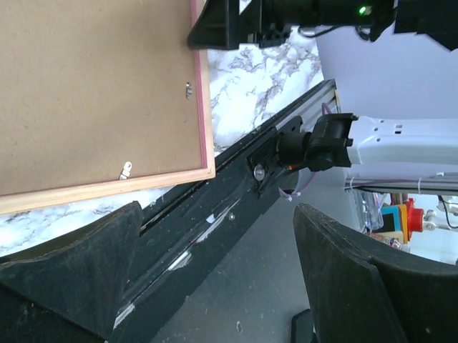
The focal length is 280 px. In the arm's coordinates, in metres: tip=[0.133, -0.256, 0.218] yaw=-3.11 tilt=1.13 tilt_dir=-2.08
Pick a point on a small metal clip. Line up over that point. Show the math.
Small metal clip: at (127, 166)
Going straight down, the gripper lands at: (79, 194)
Offset right in the image ≈ 0.053 m
Offset up in the image ≈ 0.031 m
Image right, in the arm's axes = (cos(yaw), sin(yaw)) = (cos(-3.11), sin(-3.11)) = (-1.000, -0.032)
Image up, in the arm's axes = (-sin(yaw), cos(yaw)) = (0.032, -1.000)
Move = offset right × image right + offset up × image up = 0.053 × (-1.000, -0.032) + 0.031 × (0.032, -1.000) = (-0.052, -0.033) m
Goal = tip + move = (0.133, -0.256) + (-0.052, -0.033) = (0.081, -0.289) m
Length of the move = √((-0.052)² + (-0.033)²) = 0.062 m
Lined up already (within 0.02 m)? 0.062 ≥ 0.02, so no
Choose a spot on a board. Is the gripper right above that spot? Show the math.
Board: at (99, 73)
Going straight down, the gripper lands at: (79, 194)
Offset right in the image ≈ 0.018 m
Offset up in the image ≈ 0.130 m
Image right, in the arm's axes = (cos(yaw), sin(yaw)) = (cos(-3.11), sin(-3.11)) = (-1.000, -0.032)
Image up, in the arm's axes = (-sin(yaw), cos(yaw)) = (0.032, -1.000)
Move = offset right × image right + offset up × image up = 0.018 × (-1.000, -0.032) + 0.130 × (0.032, -1.000) = (-0.014, -0.131) m
Goal = tip + move = (0.133, -0.256) + (-0.014, -0.131) = (0.119, -0.387) m
Length of the move = √((-0.014)² + (-0.131)²) = 0.132 m
Lined up (within 0.02 m)? 0.132 ≥ 0.02, so no
